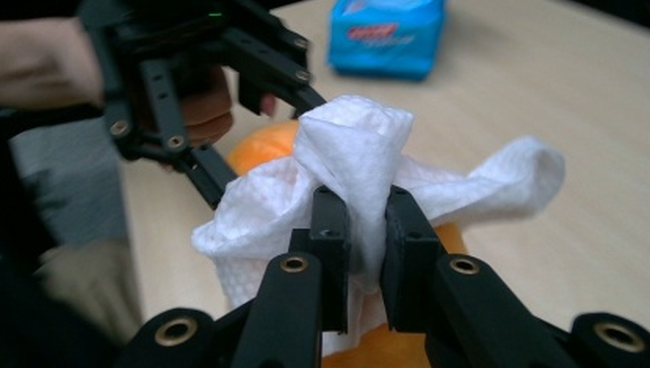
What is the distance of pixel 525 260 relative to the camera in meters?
0.226

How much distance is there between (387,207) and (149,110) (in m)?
0.140

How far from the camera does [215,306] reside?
218 millimetres

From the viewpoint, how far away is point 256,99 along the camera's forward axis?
0.696 ft

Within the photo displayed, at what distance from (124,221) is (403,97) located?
107.2 centimetres

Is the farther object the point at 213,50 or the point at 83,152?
the point at 83,152

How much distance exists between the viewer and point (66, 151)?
53.11 inches

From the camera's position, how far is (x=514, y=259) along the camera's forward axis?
0.228 m

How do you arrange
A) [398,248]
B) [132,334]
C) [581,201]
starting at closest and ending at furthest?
[398,248] → [581,201] → [132,334]

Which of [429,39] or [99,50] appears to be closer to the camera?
[99,50]

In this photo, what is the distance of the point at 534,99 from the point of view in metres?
0.339

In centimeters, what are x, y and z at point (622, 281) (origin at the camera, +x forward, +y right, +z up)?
(21.3, 18.8, -6.1)

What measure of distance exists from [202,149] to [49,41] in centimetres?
16.1

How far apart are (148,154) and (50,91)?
16.5cm

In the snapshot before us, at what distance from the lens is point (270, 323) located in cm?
5.2

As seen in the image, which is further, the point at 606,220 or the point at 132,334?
the point at 132,334

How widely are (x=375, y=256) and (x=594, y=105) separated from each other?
358mm

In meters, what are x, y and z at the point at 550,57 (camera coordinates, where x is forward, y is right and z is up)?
(0.388, 0.259, 0.146)

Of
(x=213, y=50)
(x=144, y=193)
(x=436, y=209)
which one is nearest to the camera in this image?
(x=436, y=209)

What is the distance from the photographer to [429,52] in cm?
34.0

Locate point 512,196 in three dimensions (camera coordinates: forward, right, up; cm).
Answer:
(8.9, 4.9, -0.3)

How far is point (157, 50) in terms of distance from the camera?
6.23 inches

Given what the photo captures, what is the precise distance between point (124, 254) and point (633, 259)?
0.434 metres
